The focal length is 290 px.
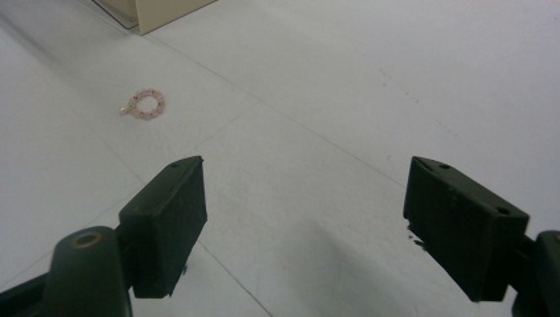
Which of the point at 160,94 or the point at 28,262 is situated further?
the point at 160,94

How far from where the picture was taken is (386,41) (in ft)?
0.817

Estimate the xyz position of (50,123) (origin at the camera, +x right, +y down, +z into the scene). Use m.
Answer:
(-0.154, -0.023, 0.192)

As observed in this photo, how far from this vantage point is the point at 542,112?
19.6cm

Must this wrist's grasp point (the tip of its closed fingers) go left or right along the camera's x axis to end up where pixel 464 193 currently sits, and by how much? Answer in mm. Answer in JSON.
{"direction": "right", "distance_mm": 38}

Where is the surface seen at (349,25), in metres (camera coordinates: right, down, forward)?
(0.065, -0.123, 0.266)

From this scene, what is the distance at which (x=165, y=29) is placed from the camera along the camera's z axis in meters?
0.264

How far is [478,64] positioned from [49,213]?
12.30 inches

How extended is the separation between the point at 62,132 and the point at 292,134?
151 millimetres

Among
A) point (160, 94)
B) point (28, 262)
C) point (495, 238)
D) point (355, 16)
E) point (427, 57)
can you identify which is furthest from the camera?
point (355, 16)

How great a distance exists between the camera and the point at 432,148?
0.583 ft

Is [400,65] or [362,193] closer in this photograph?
[362,193]

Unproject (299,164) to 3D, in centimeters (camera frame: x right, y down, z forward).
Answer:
(1.2, 0.4, 17.0)

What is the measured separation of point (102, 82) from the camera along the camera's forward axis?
21.8 centimetres

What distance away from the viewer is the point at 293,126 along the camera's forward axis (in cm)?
18.8

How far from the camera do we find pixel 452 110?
19.8 cm

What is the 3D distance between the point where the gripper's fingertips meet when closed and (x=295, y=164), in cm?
5.8

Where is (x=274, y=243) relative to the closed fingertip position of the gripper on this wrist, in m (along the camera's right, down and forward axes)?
(-0.012, 0.036, 0.030)

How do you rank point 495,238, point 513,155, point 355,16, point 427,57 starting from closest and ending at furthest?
point 495,238
point 513,155
point 427,57
point 355,16

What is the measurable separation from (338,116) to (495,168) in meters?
0.098

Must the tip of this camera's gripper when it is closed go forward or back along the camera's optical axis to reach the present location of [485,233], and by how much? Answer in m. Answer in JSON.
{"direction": "back", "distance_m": 0.046}

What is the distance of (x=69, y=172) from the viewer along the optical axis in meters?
0.168

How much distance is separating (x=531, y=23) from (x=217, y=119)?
30.7 cm

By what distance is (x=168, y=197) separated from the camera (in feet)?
0.232

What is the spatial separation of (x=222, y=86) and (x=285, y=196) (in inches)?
4.07

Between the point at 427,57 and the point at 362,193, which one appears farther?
the point at 427,57

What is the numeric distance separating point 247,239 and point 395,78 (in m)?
0.164
